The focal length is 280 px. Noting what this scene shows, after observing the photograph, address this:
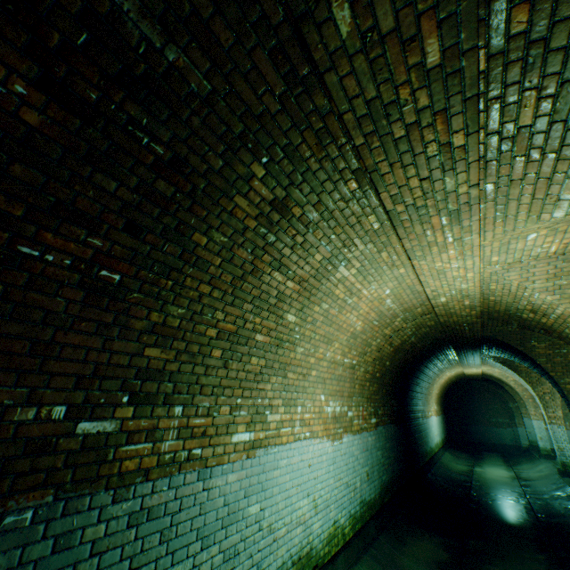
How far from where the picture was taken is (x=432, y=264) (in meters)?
4.02

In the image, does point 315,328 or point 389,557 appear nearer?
point 315,328

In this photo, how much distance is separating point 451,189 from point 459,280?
7.94ft

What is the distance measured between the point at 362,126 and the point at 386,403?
7.94 metres

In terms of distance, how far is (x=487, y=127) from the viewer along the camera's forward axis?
84.4 inches

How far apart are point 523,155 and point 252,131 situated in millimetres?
2171

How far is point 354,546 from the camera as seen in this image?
4.83 metres

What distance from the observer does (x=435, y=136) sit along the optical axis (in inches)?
83.2

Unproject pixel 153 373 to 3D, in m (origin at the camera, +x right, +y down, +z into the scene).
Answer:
(-1.09, 0.74, 2.38)

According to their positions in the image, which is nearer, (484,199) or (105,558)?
(105,558)

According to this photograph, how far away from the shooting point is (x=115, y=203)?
1880mm

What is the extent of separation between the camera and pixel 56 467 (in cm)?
179

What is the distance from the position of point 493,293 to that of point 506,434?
2118 cm

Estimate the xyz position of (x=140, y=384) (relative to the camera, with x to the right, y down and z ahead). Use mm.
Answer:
(-1156, 794, 2277)

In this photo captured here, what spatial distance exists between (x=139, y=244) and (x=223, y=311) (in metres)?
1.08

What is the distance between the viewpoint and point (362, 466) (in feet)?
19.9

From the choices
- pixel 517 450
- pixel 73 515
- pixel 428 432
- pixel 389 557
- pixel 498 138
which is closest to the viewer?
pixel 73 515

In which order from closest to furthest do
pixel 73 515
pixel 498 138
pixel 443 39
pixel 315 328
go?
pixel 443 39, pixel 73 515, pixel 498 138, pixel 315 328

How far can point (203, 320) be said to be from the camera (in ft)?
8.94

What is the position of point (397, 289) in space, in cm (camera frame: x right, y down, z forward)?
(197, 9, 498)

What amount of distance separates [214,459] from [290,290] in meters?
1.95

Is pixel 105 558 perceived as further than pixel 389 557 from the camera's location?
No

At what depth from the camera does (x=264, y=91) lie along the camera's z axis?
6.10ft
